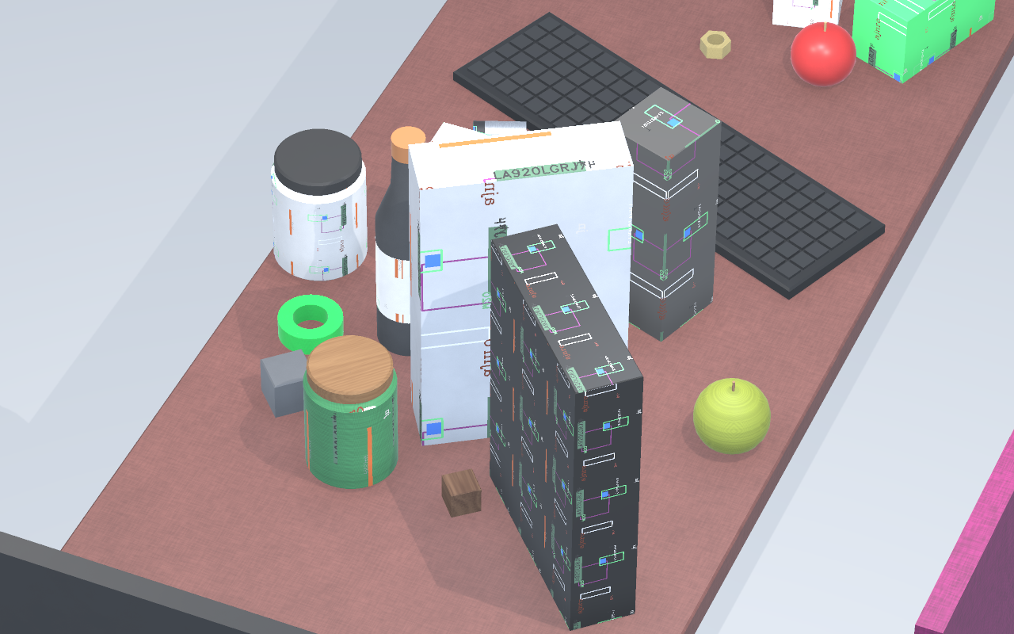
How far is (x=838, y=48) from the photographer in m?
4.374

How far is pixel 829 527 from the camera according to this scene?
490.6 centimetres

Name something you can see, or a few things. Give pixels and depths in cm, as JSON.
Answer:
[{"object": "keyboard", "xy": [754, 182], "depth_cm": 428.8}, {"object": "cube", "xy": [283, 382], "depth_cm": 405.2}]

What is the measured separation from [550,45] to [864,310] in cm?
44.7

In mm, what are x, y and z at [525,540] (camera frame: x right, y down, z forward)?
(16, 191, 3956)

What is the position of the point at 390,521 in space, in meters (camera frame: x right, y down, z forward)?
(-0.100, 0.175, 3.982)

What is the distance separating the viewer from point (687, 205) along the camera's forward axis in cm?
406.6

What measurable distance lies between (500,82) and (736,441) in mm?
545

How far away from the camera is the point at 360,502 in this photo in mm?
3998

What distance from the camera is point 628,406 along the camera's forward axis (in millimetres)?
3731

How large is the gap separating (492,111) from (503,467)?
52.4cm

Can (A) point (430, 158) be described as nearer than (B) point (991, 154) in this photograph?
Yes

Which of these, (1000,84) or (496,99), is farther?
(1000,84)

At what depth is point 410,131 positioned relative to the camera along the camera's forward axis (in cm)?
400.5

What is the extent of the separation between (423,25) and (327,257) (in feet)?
4.501

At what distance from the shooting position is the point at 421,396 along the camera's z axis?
4012 mm

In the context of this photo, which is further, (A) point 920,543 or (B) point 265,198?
(B) point 265,198

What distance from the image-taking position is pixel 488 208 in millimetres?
3874
